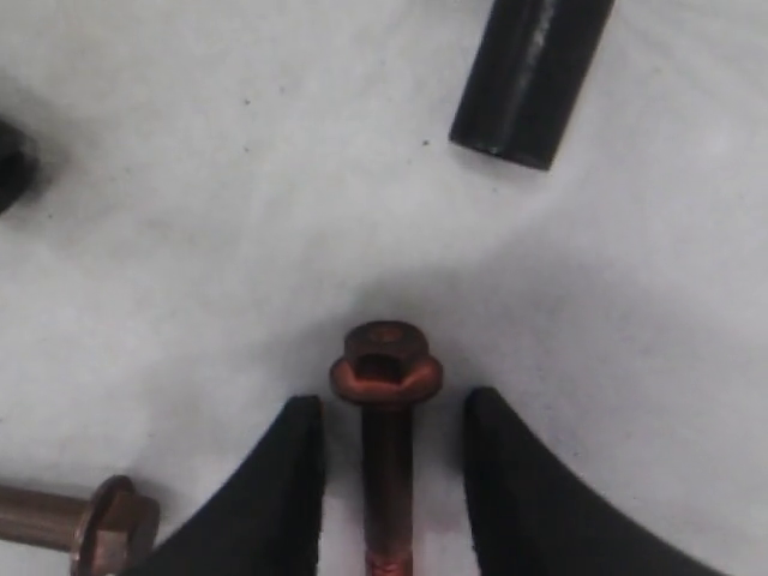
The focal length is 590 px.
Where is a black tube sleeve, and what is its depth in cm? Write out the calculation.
Location: (531, 72)
Opposite edges: (477, 53), (581, 88)
Apparent size = √((581 − 477)² + (88 − 53)²) = 110 px
Physical size ≈ 1.6 cm
Depth = focal length × physical size / apparent size = 590 × 1.6 / 110 = 8.6 cm
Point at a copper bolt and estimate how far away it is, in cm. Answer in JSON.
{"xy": [387, 461], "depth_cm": 9.9}
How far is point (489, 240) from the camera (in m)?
0.101
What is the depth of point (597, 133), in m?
0.097
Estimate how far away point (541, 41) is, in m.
0.081
